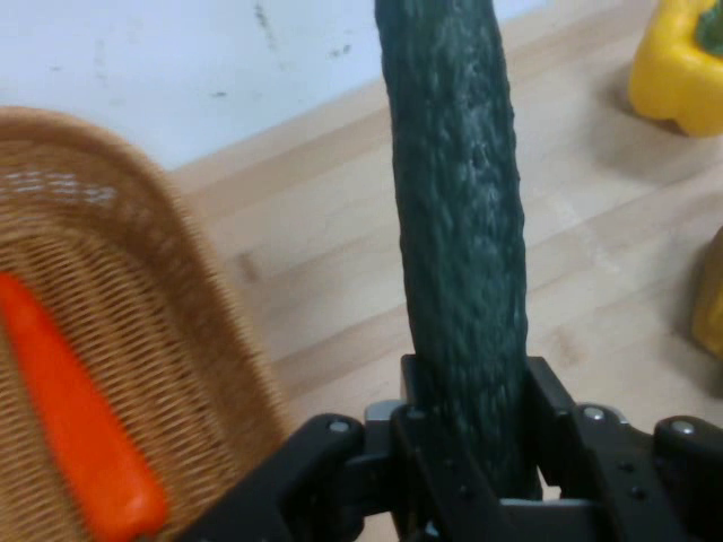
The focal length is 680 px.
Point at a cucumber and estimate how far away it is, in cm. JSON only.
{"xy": [443, 57], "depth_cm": 15.1}
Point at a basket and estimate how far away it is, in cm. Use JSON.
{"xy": [98, 236], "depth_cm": 40.6}
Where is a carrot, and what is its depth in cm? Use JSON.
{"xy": [116, 490], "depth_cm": 33.5}
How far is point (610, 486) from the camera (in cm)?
10.4
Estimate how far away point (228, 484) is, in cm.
36.8
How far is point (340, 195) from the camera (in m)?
0.413
